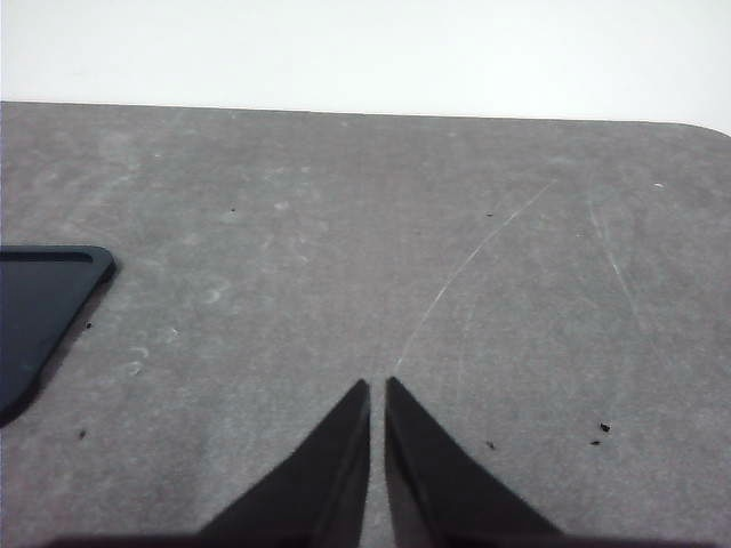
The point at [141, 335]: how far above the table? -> 0.000 metres
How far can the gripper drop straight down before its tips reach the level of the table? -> 0.116 metres
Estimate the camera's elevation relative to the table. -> 0.209 metres
